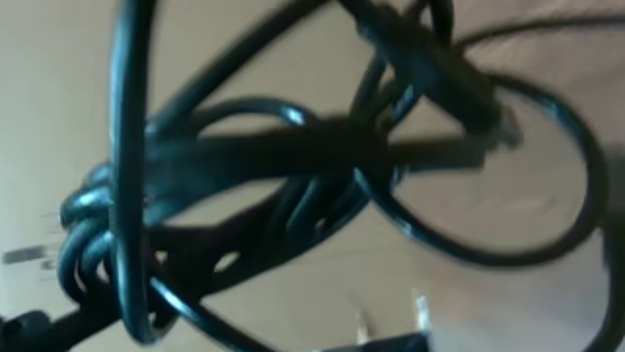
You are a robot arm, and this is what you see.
Input: What's the camera depth reading for the spot at pixel (587,59)? Measure in cm. Format: JSON
Output: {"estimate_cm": 51.5}
Input: I'd like the distance from the camera to the spot at pixel (598,0). Measure in cm. Format: JSON
Output: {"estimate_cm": 48.9}
Input: I need to know which is nearer the camera, the spot at pixel (100,94) or the spot at pixel (526,139). Format: JSON
Output: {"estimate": "spot at pixel (526,139)"}
Input: Is the spot at pixel (226,41) nearer to the point the photo was taken from than the spot at pixel (536,347)? Format: JSON
Output: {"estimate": false}
Input: Is the spot at pixel (608,129) at less than 100 cm from the camera? Format: JSON
Output: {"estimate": true}
Input: How far is the spot at pixel (100,94) to the spot at pixel (598,0)? Measure in cm. Format: JSON
Output: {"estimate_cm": 76.9}
